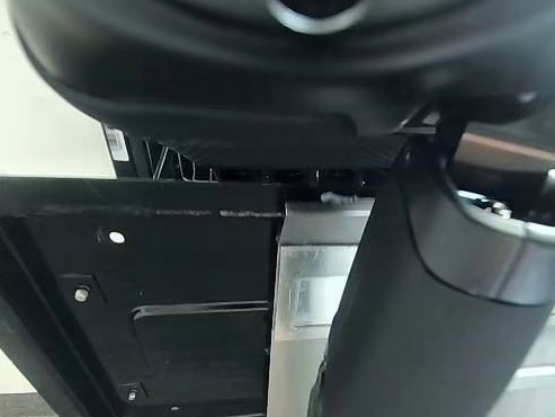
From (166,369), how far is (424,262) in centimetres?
23.9

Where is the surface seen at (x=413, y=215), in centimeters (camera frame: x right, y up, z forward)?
(2.5, -0.1, 6.0)

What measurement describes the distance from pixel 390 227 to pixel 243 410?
29.4 centimetres

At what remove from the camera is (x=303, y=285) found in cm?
18.6

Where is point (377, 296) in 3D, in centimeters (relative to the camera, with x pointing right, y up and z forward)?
(2.1, -1.8, 6.7)

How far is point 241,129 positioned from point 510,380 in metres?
0.075

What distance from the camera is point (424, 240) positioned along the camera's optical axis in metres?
0.057

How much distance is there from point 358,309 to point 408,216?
25mm

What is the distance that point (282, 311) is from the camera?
204 mm

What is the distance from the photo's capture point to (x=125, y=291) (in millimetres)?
191

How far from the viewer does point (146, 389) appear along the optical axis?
26.2 cm

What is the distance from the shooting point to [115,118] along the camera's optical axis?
0.065 metres

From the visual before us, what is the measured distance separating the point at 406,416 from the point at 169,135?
0.080 metres

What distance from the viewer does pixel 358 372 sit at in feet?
0.252

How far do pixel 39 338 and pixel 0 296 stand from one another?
41 millimetres

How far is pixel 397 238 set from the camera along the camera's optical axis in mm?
62

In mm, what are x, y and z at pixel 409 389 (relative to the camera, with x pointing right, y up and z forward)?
(29, -40, 71)

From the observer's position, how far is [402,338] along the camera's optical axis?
0.215 ft
